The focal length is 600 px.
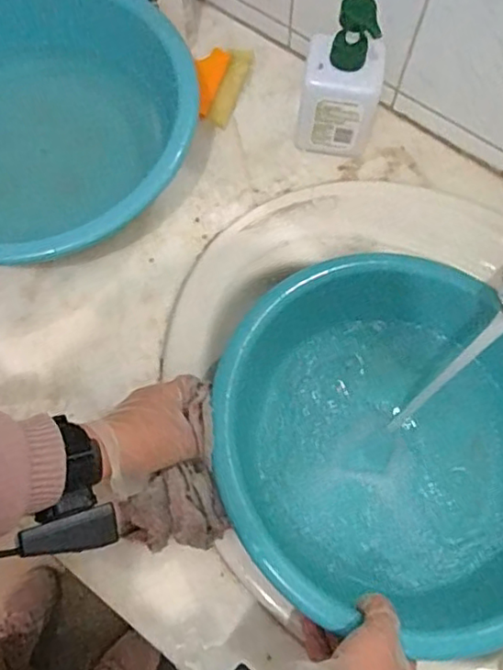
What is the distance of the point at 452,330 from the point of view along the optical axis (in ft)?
2.108

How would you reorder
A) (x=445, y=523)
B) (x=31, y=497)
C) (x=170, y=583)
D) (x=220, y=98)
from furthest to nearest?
(x=220, y=98) > (x=445, y=523) > (x=170, y=583) > (x=31, y=497)

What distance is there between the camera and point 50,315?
2.056ft

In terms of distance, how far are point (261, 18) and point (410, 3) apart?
0.686 ft

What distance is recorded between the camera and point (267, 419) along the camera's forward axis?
613 mm

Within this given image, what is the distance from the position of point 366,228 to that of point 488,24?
0.221 meters

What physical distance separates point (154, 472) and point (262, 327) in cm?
17.0

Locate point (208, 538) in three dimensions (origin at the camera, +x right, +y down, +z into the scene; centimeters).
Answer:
(-3.8, 17.6, 52.6)

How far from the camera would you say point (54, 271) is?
645 mm

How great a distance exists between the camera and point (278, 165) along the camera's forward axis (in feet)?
2.284

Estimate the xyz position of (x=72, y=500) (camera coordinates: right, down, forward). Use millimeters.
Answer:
(-131, 121, 438)

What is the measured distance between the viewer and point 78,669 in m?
1.128

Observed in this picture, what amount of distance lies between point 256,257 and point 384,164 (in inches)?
7.68

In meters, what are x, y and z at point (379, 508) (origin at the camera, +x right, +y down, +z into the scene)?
(0.127, 0.173, 0.606)

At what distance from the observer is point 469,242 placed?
0.646 metres

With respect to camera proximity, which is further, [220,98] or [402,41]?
[220,98]

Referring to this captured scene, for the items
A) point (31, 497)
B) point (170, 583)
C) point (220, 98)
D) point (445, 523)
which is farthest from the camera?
point (220, 98)

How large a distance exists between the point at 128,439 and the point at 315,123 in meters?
0.391

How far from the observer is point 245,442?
23.62 inches

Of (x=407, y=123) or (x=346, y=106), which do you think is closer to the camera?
(x=346, y=106)

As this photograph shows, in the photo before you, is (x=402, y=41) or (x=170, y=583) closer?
(x=170, y=583)

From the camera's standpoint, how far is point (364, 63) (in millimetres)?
593

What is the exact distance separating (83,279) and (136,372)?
12.2 cm
